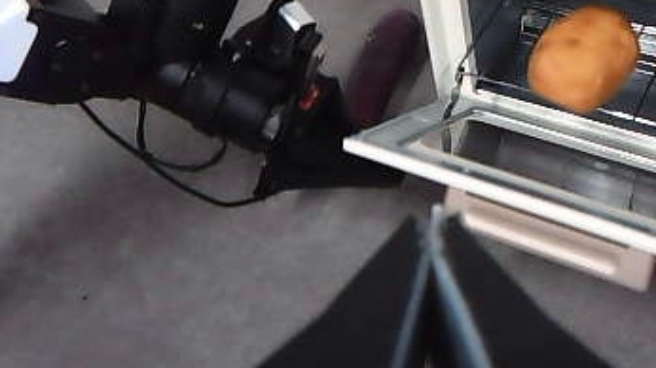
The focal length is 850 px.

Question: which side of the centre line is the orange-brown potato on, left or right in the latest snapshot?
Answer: right

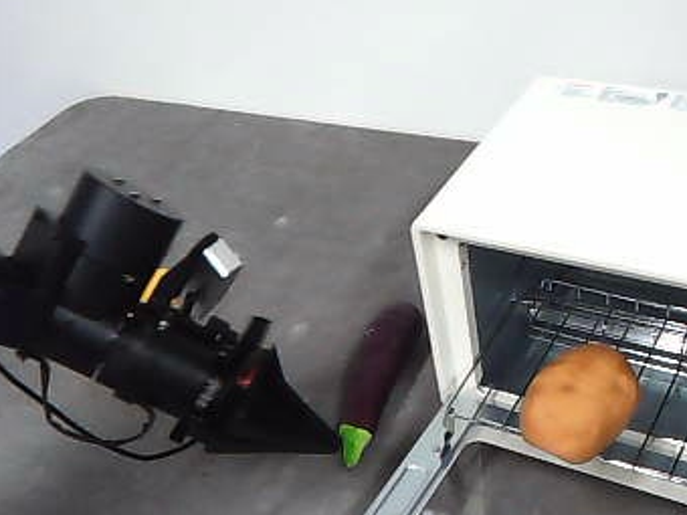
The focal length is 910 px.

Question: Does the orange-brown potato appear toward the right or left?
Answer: right

